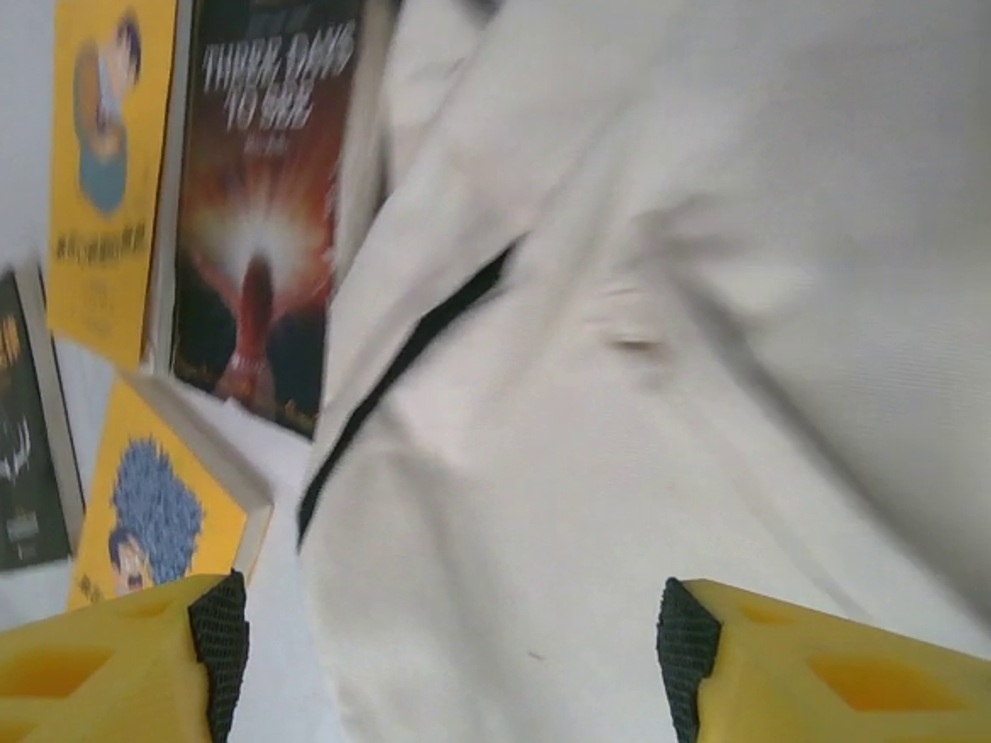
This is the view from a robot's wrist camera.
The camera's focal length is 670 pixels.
Which way would you flick the black zip located at column 435, row 323, left or right from the camera's view, to widen its gap to the yellow book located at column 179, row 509?
Answer:
right
Hauling the yellow book over to the black zip located at column 435, row 323, which side of the yellow book is the leading side, left or right?
Answer:
right
If a photographer sorted just the black zip located at column 435, row 323 and the yellow book into near and far layers, would the black zip located at column 435, row 323 go in the background or the foreground?
Answer:
the foreground
With only the camera's flash lighting them and equally reflective surfaces, which should I tell someone will look dimmer, the black zip located at column 435, row 323 or the yellow book?
Answer:
the yellow book
